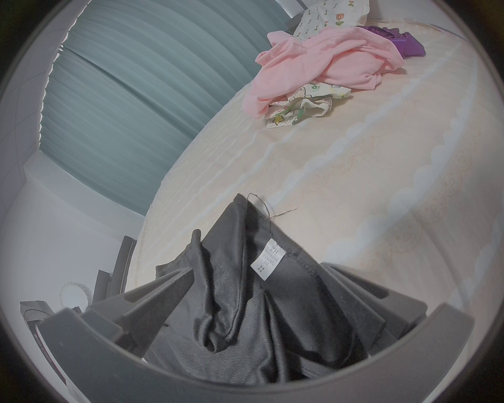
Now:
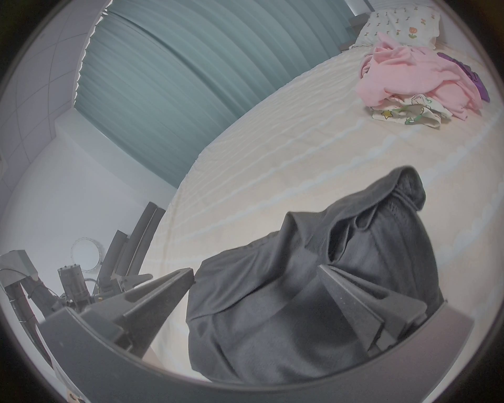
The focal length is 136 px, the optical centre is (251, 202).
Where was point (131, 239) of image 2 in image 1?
[114, 277]
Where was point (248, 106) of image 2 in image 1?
[200, 127]
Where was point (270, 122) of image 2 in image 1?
[205, 146]
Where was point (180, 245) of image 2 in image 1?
[145, 274]
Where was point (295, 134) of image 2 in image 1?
[214, 158]
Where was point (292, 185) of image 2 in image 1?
[201, 209]
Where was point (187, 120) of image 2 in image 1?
[146, 149]
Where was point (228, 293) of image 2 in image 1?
hidden
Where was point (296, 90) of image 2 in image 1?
[231, 108]
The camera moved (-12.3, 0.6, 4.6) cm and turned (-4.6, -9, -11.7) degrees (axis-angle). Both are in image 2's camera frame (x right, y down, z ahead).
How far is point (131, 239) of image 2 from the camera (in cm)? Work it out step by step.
Same point in image 1: (114, 277)
Lens distortion: too large to triangulate
Estimated depth ≈ 150.5 cm
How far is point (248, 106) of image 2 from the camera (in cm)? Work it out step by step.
Same point in image 1: (200, 127)
Lens distortion: too large to triangulate
Estimated depth ≈ 123.3 cm
